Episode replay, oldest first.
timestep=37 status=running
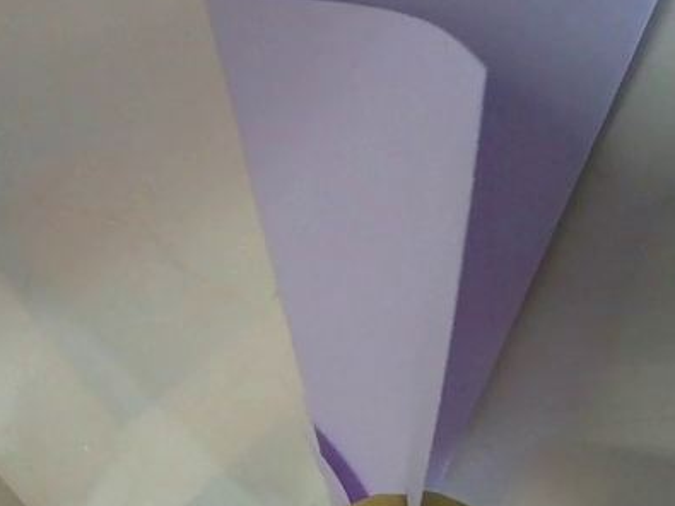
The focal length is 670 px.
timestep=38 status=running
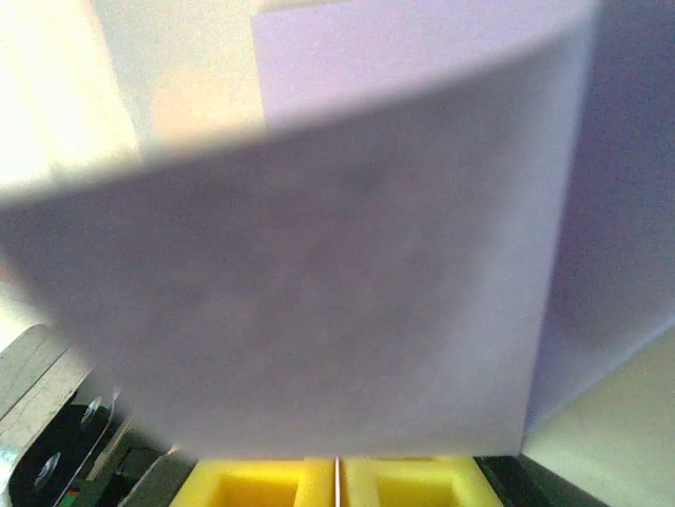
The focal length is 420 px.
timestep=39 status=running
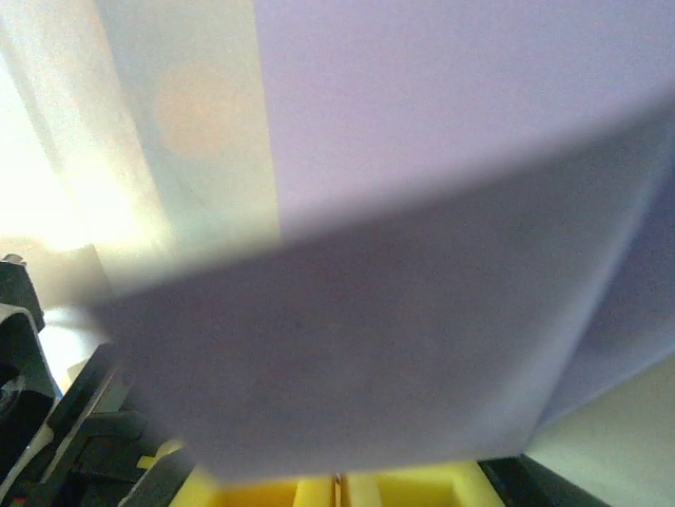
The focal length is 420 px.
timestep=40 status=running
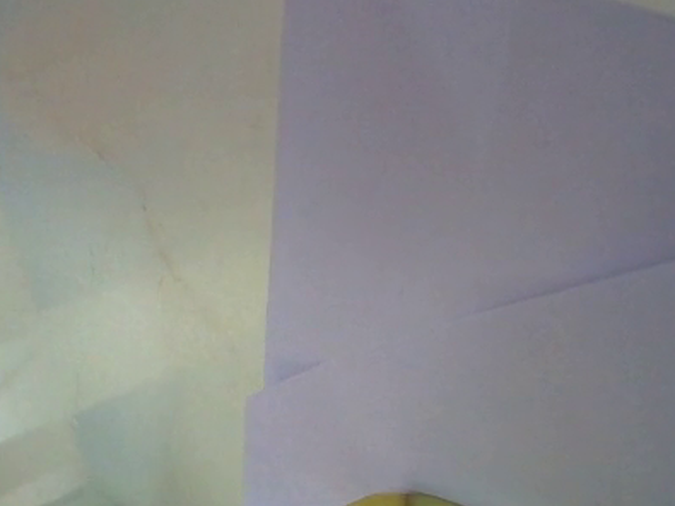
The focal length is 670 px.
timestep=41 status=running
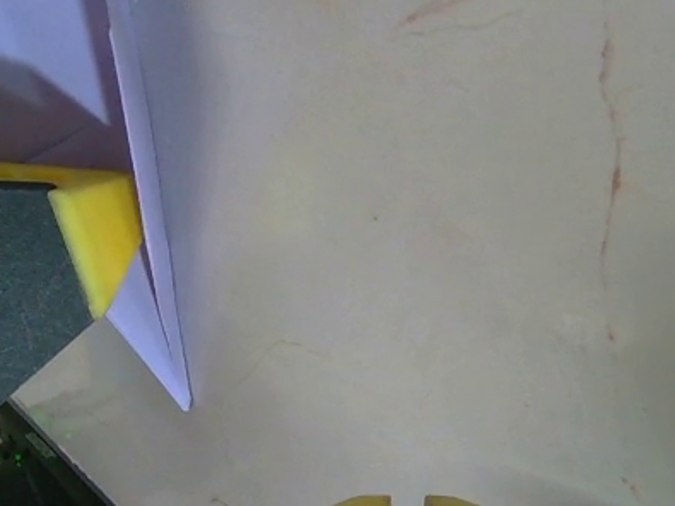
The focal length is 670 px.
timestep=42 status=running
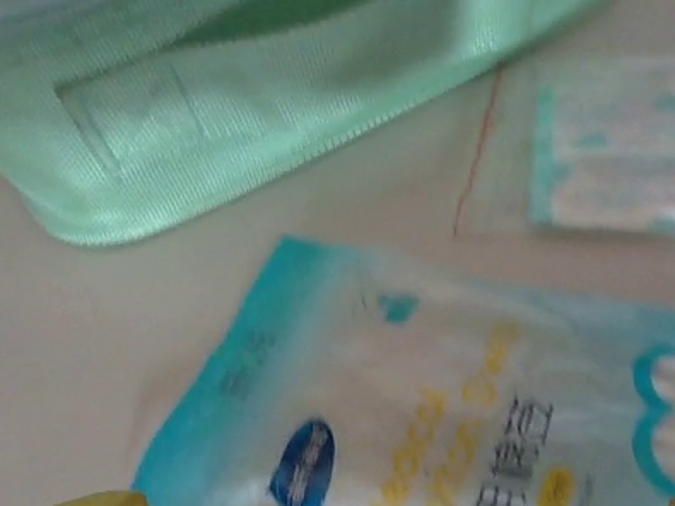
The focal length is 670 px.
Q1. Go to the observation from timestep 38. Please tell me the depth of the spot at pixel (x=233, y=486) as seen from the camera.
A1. 5.9 centimeters

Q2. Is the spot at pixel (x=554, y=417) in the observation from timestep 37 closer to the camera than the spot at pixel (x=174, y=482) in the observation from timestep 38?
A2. no

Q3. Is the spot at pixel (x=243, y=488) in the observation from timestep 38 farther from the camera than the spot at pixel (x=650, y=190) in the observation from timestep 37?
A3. no

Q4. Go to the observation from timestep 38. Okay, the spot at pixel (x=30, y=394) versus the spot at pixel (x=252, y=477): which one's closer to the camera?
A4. the spot at pixel (x=252, y=477)

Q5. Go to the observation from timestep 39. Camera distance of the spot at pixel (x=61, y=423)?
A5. 13.1 centimeters

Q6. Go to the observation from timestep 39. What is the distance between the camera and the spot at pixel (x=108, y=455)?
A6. 11.9 centimeters

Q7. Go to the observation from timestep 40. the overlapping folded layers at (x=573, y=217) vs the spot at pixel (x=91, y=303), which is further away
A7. the spot at pixel (x=91, y=303)

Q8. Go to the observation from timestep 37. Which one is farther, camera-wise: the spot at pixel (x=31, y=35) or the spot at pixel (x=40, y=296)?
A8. the spot at pixel (x=40, y=296)

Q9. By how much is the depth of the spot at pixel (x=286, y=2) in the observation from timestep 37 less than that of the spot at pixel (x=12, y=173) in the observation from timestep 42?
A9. 9.3 centimeters

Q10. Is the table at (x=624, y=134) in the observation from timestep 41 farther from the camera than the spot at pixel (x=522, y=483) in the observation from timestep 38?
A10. yes

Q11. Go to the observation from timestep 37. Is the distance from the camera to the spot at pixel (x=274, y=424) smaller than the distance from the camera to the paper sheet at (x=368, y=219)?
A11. no

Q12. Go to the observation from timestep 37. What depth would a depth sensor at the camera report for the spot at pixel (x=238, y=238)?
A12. 16.0 centimeters

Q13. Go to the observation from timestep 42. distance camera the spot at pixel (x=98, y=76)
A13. 18.1 centimeters

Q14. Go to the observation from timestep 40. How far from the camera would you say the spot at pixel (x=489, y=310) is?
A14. 7.2 centimeters

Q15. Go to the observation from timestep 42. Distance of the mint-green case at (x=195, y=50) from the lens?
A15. 18.5 centimeters

